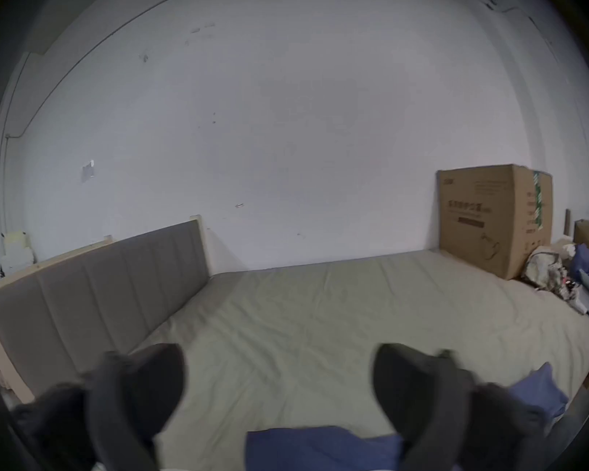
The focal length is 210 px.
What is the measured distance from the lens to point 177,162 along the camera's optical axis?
113.9cm

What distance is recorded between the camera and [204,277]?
1.093m

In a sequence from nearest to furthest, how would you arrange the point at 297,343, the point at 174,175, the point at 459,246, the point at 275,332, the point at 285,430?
the point at 285,430 < the point at 297,343 < the point at 275,332 < the point at 459,246 < the point at 174,175

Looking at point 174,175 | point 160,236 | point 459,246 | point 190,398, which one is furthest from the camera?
point 174,175

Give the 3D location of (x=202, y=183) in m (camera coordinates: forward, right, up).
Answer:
(1.164, -0.562, 0.328)

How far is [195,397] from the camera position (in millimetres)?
336

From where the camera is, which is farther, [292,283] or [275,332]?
[292,283]

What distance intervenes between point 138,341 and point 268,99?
1.353m

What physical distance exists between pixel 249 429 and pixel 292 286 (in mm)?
692

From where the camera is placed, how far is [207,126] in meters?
1.096

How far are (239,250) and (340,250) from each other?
61.5cm

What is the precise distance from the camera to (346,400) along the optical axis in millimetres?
321

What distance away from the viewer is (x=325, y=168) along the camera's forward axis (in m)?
1.135

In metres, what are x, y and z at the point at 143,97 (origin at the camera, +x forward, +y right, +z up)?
(1.040, -1.099, 1.076)

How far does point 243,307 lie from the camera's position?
783 mm

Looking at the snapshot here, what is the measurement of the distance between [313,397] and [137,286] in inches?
26.17

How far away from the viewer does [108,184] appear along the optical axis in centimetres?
114.0

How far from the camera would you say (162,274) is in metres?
0.728

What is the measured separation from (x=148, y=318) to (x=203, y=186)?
0.843m

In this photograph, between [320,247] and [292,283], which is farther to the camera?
[320,247]

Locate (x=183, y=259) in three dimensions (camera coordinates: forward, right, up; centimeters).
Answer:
(90.1, -54.2, -11.5)

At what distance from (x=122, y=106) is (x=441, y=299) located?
2.327 m

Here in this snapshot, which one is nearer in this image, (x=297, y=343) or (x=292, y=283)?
(x=297, y=343)
